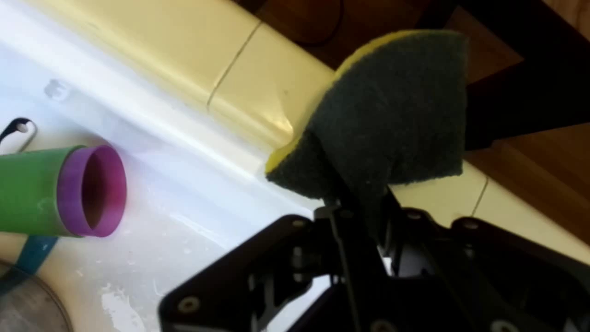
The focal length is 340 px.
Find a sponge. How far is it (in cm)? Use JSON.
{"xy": [391, 106], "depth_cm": 12.5}
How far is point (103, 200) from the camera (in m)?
0.311
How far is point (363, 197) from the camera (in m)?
0.141
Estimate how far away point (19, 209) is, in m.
0.251
